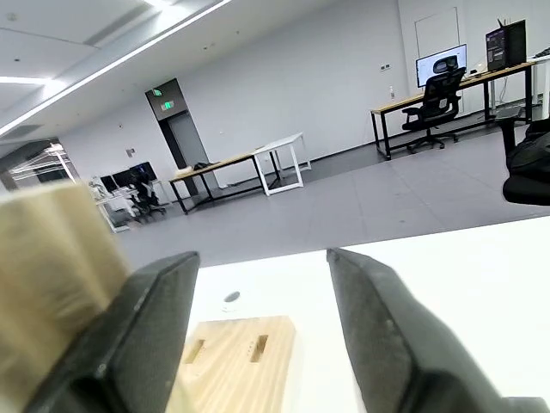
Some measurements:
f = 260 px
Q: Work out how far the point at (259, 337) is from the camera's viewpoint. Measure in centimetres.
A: 30.7
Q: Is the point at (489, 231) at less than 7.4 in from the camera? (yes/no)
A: No
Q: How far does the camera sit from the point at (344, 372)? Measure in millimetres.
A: 263
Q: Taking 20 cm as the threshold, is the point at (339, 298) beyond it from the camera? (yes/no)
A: No
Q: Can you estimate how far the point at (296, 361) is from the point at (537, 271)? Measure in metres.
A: 0.297
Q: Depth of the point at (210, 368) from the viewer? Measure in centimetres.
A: 28.8
